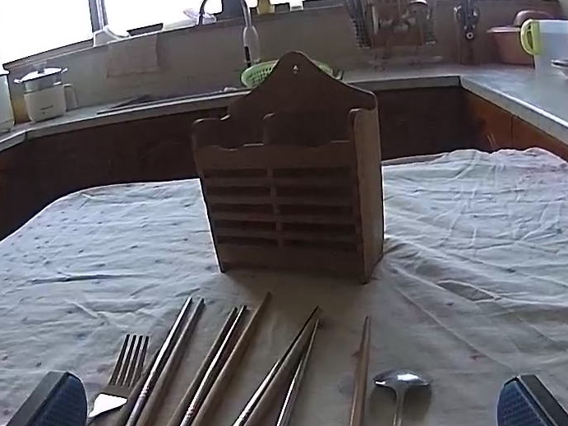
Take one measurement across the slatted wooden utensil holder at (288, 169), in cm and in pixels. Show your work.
Physical size ≈ 18.0 cm
Edges: (283, 57), (291, 269)
Apparent size = sqrt((291 - 283)^2 + (269 - 57)^2) = 212 px
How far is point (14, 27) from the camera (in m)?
2.023
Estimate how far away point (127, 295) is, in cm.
41.5
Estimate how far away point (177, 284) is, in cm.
42.6
